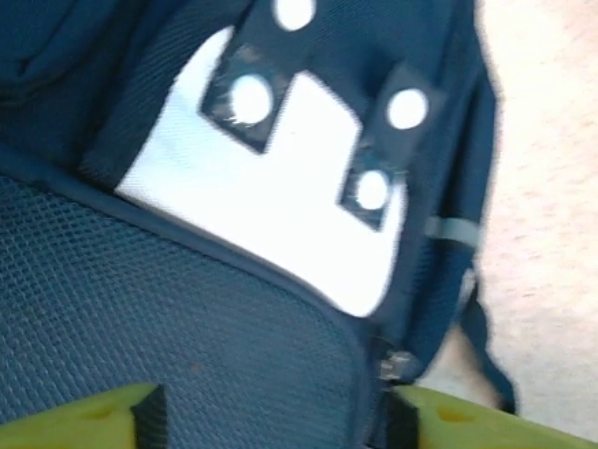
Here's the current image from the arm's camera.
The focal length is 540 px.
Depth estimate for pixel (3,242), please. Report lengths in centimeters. Approximately 11 cm
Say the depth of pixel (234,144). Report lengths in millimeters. Approximately 141 mm
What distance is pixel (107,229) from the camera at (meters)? Approximately 0.12 m
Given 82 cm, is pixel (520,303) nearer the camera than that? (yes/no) Yes
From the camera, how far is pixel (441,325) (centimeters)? Approximately 24 cm
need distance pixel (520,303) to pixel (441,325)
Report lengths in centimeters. Approximately 19 cm
